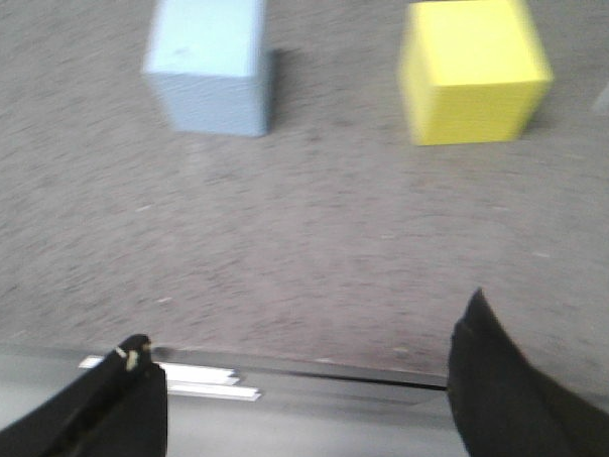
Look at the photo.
- how far sideways is the yellow cube from the tool tip
[centimetres] Tell me briefly.
- 9.3 centimetres right or so.
- For this image, determine the depth of the yellow cube. [centimetres] Tell me briefly.
- The depth is 26.9 centimetres.
